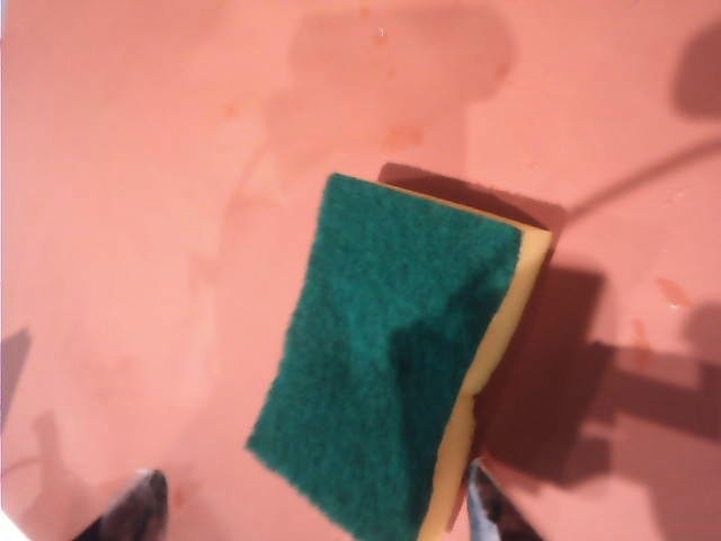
From where the picture was taken, the surface at (497, 99) is about 0.171 m away.
From where the picture was taken, the surface at (35, 35) is about 0.355 m away.
From where the picture was taken, the surface at (88, 379) is about 0.292 m away.
